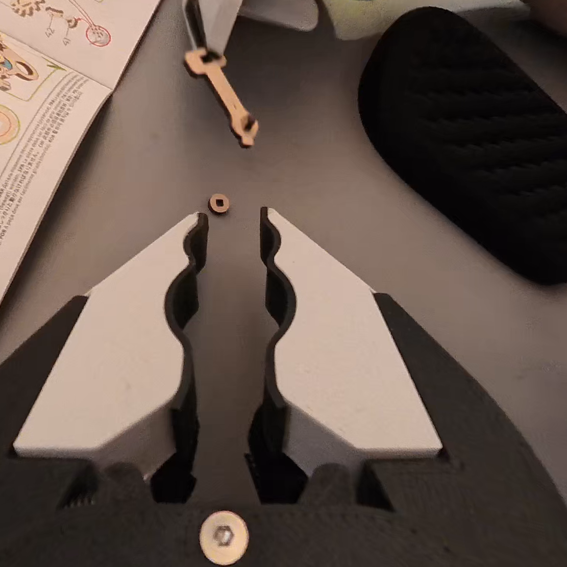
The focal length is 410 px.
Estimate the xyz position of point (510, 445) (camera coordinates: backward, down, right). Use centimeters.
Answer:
(-7.1, 2.5, 3.5)

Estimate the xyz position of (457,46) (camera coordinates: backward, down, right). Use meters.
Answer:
(-0.250, -0.144, 0.103)

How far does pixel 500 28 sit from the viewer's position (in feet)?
1.03

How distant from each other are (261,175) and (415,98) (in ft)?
0.33

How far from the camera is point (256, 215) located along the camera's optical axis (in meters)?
0.18

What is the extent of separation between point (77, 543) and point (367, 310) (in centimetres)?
6.6

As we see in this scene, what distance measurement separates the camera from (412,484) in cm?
6.5

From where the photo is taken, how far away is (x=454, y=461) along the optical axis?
68 millimetres

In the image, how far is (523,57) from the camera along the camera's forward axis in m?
0.32

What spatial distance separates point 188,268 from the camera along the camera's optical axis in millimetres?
101

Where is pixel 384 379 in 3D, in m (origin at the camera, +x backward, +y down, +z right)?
(-0.079, 0.017, 0.017)

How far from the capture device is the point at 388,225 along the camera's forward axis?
0.22 meters

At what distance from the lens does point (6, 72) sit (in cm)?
12.8

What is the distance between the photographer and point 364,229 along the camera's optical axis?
21.3 centimetres
